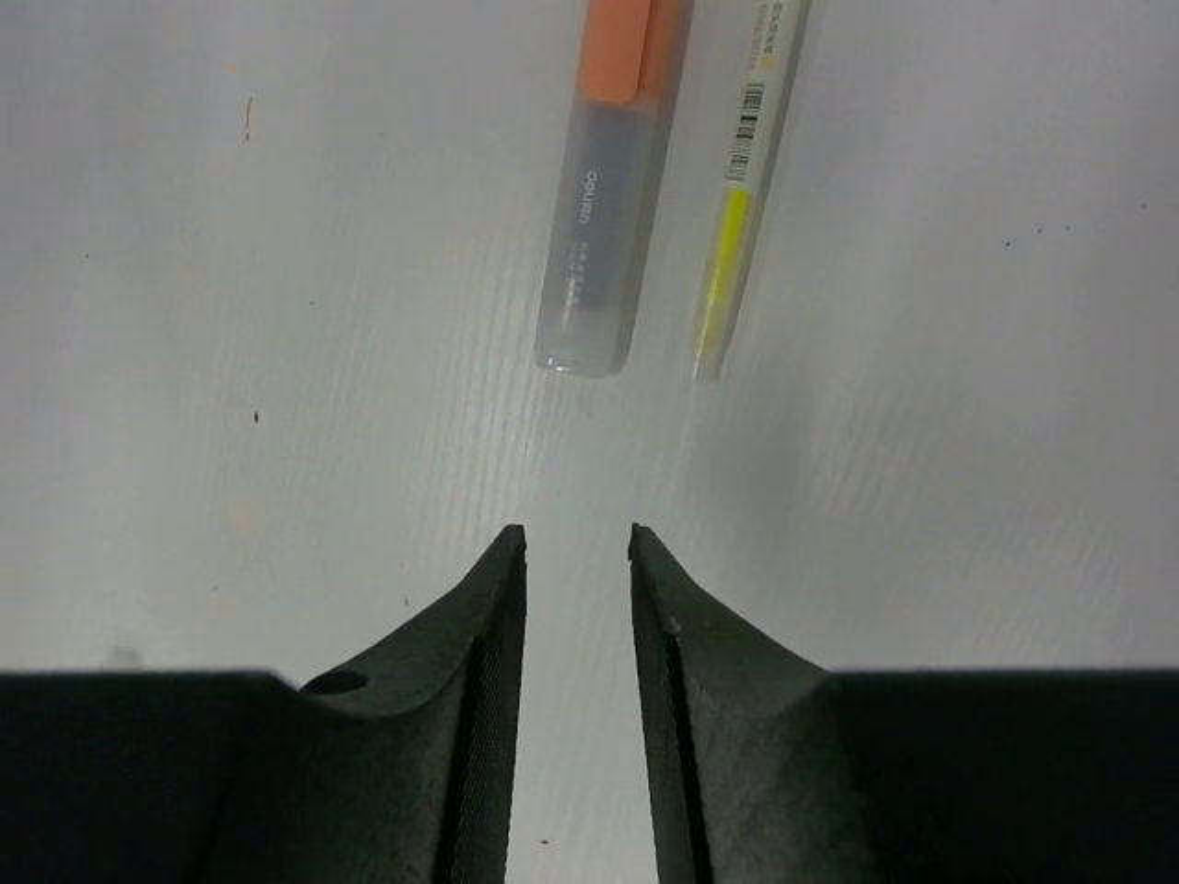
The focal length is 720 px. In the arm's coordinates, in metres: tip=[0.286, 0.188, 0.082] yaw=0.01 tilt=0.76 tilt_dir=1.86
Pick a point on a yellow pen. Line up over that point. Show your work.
Yellow pen: at (770, 50)
Going straight down, the gripper lands at: (641, 479)
Gap right in the image ≈ 0.035 m
Gap up in the image ≈ 0.118 m
Image right, in the arm's axes = (cos(yaw), sin(yaw)) = (cos(0.01), sin(0.01)) = (1.000, 0.010)
Image up, in the arm's axes = (-sin(yaw), cos(yaw)) = (-0.010, 1.000)
Move = gap right * image right + gap up * image up = 0.035 * (1.000, 0.010) + 0.118 * (-0.010, 1.000) = (0.034, 0.118) m
Target = tip + move = (0.286, 0.188) + (0.034, 0.118) = (0.320, 0.306) m
Length of the move = sqrt(0.034^2 + 0.118^2) = 0.123 m
Lined up before the move (within 0.02 m)? 0.123 >= 0.02, so no
